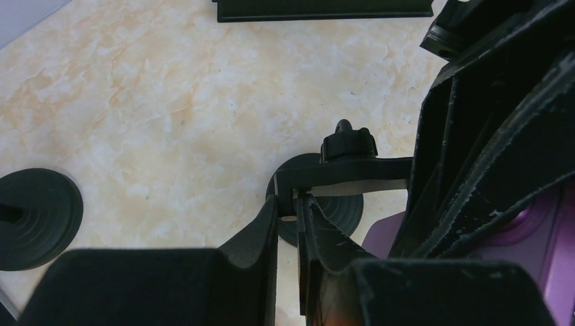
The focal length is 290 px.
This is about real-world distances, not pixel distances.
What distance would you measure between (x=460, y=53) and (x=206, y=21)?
15.72 inches

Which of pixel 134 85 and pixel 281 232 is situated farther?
pixel 134 85

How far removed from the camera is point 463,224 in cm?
7.8

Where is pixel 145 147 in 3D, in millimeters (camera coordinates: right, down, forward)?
(-181, -19, 359)

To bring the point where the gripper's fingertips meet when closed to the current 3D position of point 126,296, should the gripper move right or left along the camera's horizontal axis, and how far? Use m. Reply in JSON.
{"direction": "left", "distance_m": 0.017}

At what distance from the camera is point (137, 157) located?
0.355 meters

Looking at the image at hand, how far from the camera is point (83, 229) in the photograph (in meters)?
0.328

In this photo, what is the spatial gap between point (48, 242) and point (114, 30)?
28.9cm

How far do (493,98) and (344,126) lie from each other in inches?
3.07

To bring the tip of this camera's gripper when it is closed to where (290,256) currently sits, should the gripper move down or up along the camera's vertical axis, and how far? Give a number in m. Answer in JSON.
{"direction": "down", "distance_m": 0.084}

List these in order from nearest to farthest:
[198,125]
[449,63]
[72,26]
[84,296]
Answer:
[84,296]
[449,63]
[198,125]
[72,26]

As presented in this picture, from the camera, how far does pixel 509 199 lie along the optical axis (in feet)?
0.225

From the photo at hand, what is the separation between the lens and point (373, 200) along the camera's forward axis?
1.140 feet

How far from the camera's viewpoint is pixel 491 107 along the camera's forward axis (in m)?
0.090

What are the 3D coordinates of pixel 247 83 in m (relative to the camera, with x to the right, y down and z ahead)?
(-0.060, -0.106, 0.389)

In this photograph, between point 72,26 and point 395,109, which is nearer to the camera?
point 395,109

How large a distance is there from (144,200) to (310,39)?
30.4cm

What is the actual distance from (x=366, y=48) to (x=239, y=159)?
0.237m

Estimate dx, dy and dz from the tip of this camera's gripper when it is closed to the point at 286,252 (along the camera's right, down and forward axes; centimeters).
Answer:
(-0.6, 8.1, 17.8)

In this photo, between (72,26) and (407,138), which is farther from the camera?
(72,26)

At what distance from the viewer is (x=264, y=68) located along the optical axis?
0.397m

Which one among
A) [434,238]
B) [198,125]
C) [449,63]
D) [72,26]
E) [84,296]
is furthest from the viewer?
[72,26]

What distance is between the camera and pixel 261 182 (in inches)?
13.78

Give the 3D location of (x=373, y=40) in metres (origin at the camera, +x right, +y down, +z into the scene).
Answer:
(0.115, -0.175, 0.416)

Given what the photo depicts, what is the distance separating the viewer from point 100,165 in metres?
0.351

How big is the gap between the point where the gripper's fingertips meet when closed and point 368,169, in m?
0.041

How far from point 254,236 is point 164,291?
6.1cm
